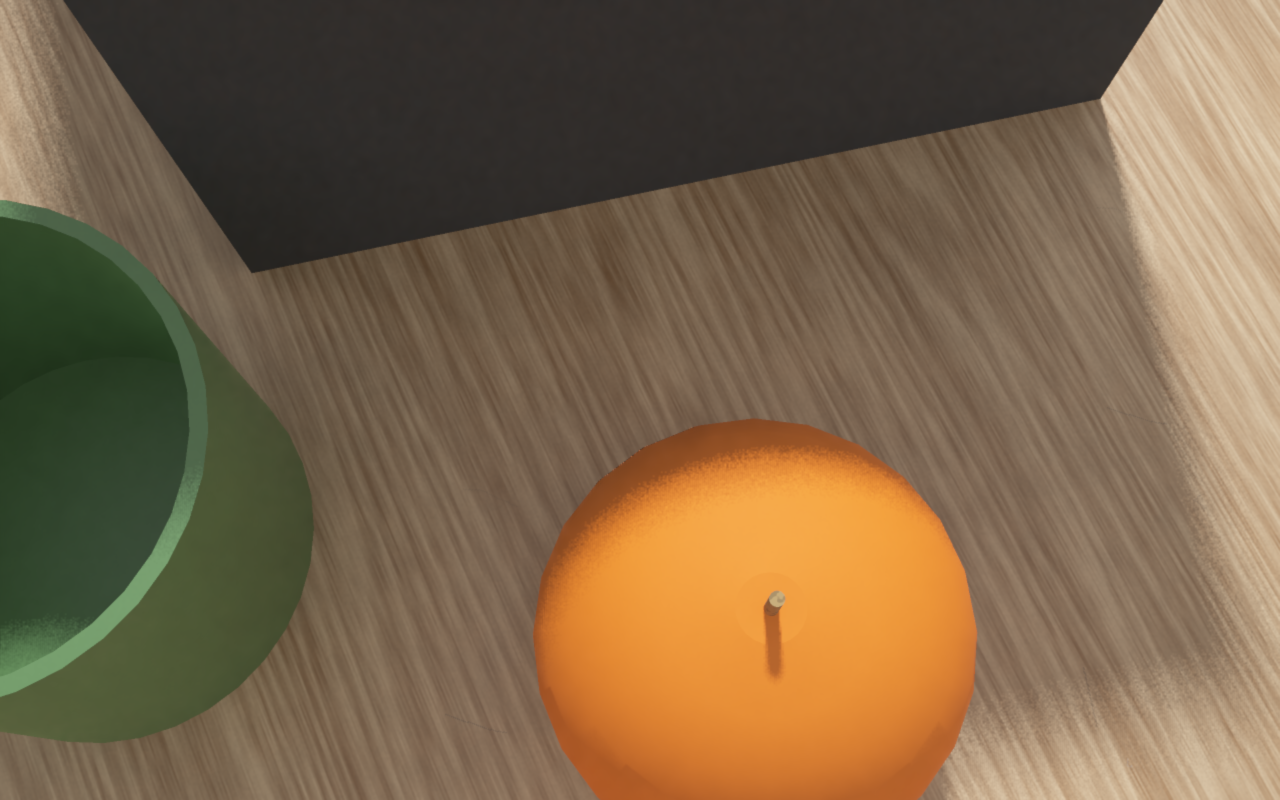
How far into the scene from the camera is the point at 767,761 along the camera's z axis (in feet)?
0.764

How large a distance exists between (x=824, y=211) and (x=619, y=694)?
13.9 centimetres

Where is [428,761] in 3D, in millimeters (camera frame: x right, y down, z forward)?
(-43, 74, 299)

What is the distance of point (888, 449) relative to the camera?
1.044 ft

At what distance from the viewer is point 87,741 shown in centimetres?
29.5

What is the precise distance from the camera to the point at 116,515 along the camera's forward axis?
1.014 feet

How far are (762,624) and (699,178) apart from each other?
0.133 meters

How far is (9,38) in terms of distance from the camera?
0.345 meters

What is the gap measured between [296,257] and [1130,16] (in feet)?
0.612

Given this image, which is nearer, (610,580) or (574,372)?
(610,580)

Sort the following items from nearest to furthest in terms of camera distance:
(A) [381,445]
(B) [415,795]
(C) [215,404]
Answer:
1. (C) [215,404]
2. (B) [415,795]
3. (A) [381,445]

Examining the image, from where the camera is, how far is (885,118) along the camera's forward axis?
0.326 meters

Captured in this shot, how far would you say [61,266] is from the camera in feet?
0.872

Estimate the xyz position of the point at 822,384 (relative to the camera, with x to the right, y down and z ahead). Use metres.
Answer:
(0.040, -0.003, 0.322)

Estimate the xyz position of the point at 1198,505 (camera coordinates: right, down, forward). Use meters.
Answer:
(0.120, 0.023, 0.315)

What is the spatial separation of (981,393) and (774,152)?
71mm

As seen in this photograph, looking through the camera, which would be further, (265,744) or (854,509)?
(265,744)

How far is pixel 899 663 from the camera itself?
9.33 inches

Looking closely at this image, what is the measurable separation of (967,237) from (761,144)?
5.2 centimetres

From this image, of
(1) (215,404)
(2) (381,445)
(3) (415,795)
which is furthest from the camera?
(2) (381,445)

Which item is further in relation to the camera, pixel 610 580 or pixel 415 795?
pixel 415 795

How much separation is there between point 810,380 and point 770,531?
0.292 ft

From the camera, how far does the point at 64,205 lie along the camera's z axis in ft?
1.094
